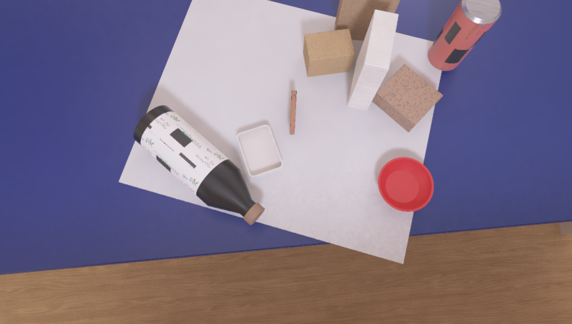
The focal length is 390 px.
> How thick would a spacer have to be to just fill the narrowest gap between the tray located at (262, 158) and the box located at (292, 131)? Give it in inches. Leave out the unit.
1.0
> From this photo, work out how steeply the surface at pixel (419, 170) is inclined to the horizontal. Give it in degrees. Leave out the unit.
55
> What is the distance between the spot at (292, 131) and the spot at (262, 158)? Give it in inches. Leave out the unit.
2.4
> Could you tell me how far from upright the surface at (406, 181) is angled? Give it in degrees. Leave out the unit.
90
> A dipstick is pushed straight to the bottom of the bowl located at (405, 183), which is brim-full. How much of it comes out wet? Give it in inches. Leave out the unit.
0.7
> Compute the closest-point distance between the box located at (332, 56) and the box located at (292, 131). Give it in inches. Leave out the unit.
1.7
